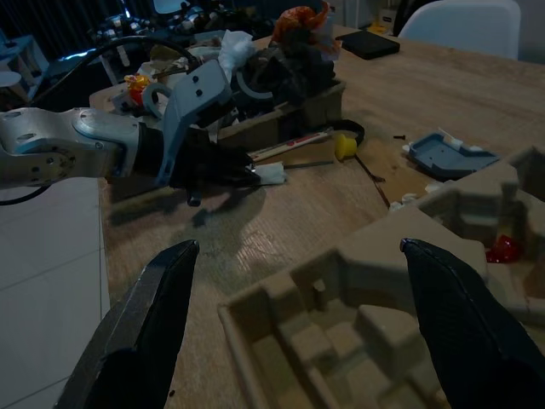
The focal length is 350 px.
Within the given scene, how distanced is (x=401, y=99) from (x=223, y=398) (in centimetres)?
48.3

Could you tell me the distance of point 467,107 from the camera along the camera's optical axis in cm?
47.2

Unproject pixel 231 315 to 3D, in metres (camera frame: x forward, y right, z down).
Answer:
(0.206, -0.024, 0.072)

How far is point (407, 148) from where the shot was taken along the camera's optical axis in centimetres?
39.3

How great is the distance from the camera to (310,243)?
307mm

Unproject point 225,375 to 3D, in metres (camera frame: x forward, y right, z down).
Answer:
(0.213, -0.028, 0.113)

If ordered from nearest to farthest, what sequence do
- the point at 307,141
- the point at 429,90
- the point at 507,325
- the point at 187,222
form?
the point at 507,325 → the point at 187,222 → the point at 307,141 → the point at 429,90

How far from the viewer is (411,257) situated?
101 mm

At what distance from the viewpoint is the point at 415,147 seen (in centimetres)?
38.0

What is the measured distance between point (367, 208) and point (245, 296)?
0.567ft

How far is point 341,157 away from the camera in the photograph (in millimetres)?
411

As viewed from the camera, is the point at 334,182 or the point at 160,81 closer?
the point at 334,182

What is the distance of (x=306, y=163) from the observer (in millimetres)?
418

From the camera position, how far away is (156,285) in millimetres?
78

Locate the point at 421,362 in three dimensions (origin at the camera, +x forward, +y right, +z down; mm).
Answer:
(183, 81, 90)

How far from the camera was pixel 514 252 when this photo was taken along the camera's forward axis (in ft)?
0.824

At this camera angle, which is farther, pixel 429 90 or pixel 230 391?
pixel 429 90

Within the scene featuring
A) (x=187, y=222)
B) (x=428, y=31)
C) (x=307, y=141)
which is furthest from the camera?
(x=428, y=31)

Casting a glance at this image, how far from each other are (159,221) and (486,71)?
1.828 ft

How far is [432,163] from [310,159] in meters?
0.138

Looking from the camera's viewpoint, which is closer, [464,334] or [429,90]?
[464,334]

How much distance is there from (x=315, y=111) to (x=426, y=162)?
0.516 ft

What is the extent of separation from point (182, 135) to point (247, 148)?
15.1 cm
